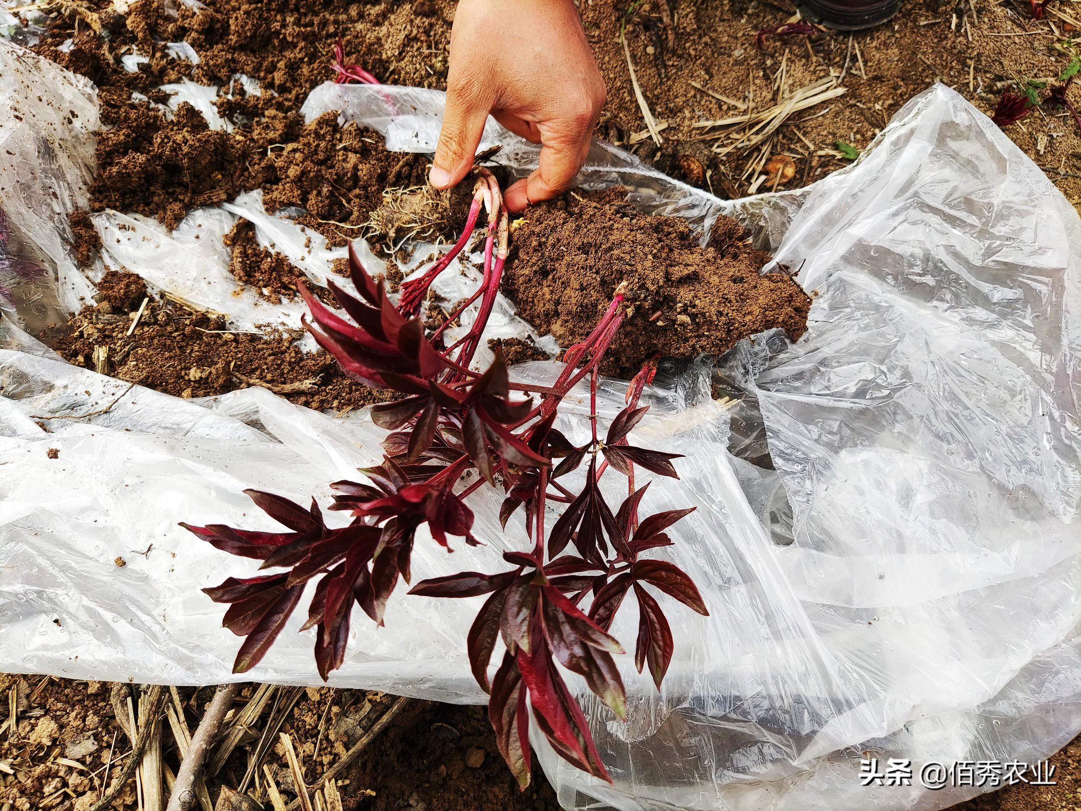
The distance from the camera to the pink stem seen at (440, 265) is 584mm.
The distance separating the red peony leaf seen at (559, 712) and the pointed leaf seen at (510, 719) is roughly 30mm.
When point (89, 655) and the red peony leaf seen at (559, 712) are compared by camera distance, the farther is point (89, 655).
